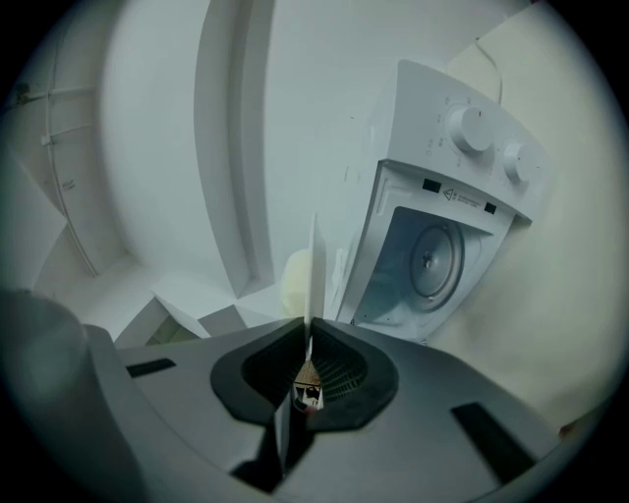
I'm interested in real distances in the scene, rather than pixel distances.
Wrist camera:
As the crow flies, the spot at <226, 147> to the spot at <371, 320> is 739 millimeters.
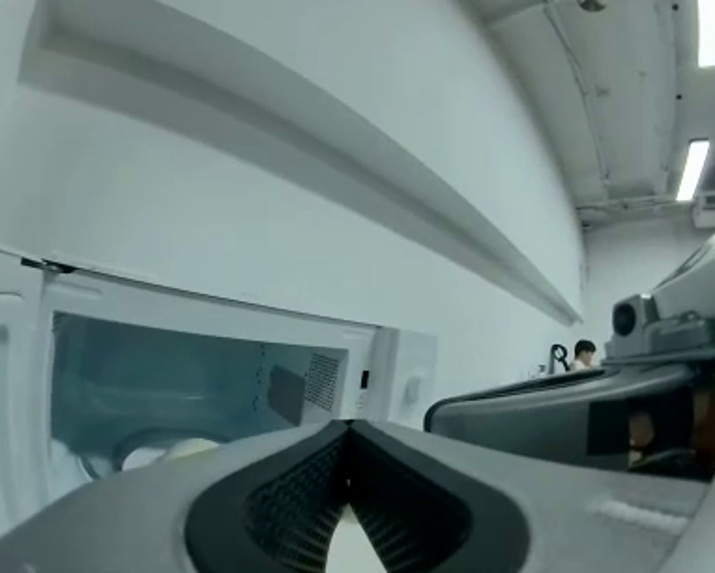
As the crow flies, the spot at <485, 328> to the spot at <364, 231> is 928 millimeters.
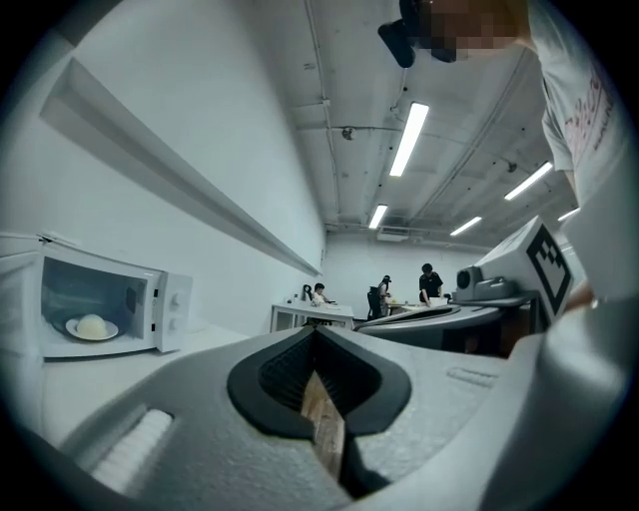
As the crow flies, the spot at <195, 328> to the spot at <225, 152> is 960 millimeters.
